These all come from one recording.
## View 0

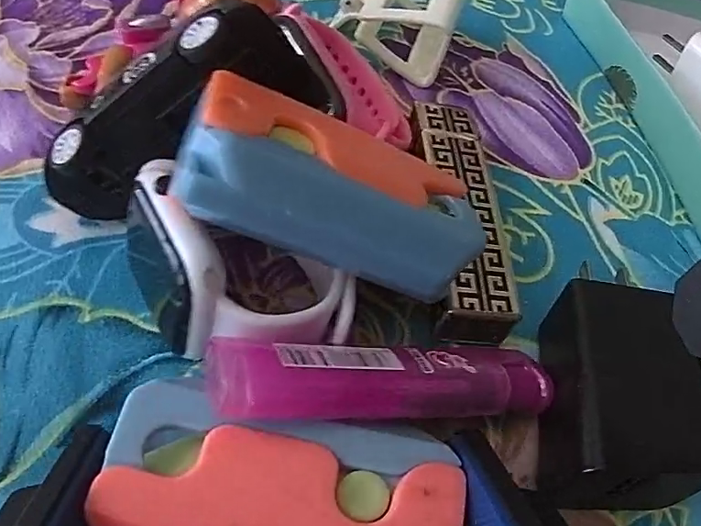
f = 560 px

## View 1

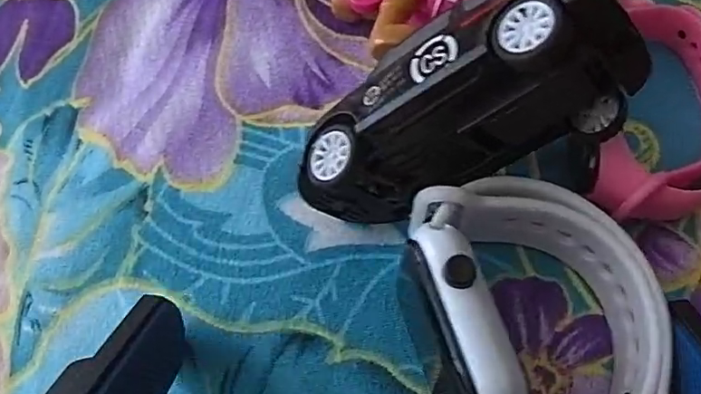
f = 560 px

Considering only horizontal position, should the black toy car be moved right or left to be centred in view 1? left
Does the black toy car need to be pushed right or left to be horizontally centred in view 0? right
